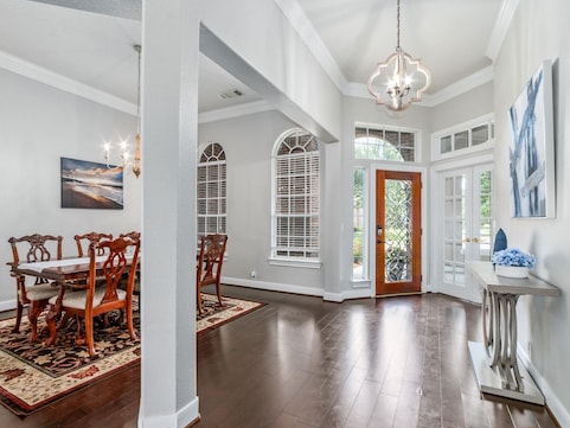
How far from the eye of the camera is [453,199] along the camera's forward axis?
5.21 m

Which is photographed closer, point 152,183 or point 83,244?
point 152,183

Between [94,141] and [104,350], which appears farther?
[94,141]

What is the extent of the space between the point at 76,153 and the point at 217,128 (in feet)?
8.16

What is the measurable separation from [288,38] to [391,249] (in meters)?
3.60

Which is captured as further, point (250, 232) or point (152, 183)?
point (250, 232)

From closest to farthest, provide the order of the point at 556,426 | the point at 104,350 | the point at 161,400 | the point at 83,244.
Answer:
the point at 161,400, the point at 556,426, the point at 104,350, the point at 83,244

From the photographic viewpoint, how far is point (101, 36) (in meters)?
3.57

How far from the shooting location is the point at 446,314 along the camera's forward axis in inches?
165

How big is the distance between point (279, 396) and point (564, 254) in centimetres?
203

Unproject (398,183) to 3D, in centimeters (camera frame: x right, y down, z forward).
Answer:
(187, -50, 540)

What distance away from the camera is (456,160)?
5.07 m

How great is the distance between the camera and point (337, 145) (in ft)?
16.3

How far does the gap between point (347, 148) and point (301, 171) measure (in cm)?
87

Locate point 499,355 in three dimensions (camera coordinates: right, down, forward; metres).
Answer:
(1.67, 1.11, 2.55)

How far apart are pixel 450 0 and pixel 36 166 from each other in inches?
213

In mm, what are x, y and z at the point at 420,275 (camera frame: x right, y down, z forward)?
(2241, 1044, 5408)

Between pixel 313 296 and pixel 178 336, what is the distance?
3558mm

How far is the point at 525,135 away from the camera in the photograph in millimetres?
2576

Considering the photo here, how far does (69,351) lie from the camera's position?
266 cm

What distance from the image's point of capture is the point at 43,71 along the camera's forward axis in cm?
430

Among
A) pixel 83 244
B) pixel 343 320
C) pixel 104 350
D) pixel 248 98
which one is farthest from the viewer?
pixel 248 98

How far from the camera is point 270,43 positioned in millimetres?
2856
